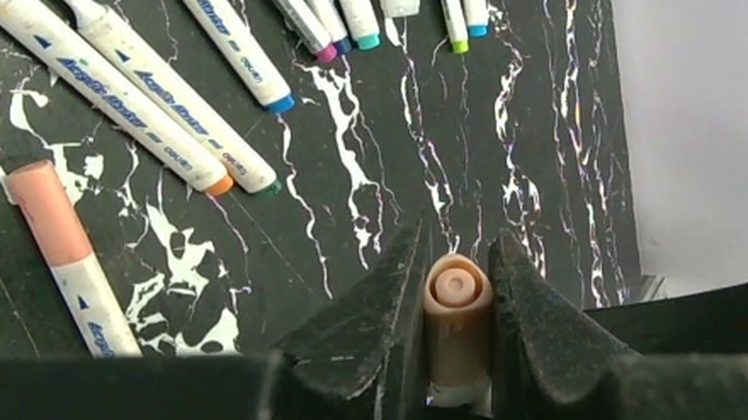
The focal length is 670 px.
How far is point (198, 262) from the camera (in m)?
0.245
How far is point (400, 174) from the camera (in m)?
0.351
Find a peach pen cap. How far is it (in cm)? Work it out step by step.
Position in the image: (33, 186)
Endpoints: (24, 167), (73, 262)
Size in pixels = sqrt((73 - 24)^2 + (262 - 167)^2) = 107 px
Real size ≈ 3.1 cm
Distance = focal length * real size / size in pixels = 670 * 3.1 / 107 = 19.4 cm
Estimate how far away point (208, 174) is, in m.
0.236
